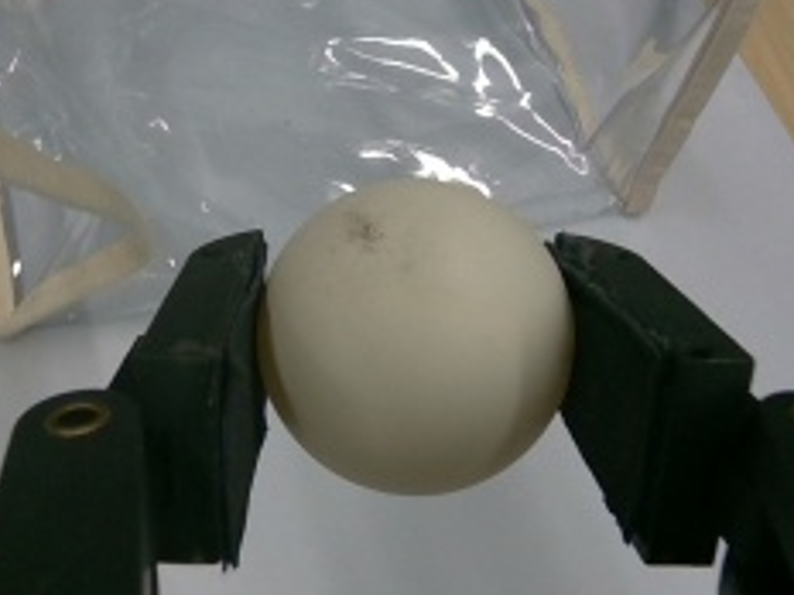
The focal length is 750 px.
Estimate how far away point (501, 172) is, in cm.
29.8
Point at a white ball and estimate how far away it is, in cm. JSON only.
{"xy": [415, 309], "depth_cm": 6.8}
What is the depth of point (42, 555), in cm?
4.9
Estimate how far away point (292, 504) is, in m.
0.229
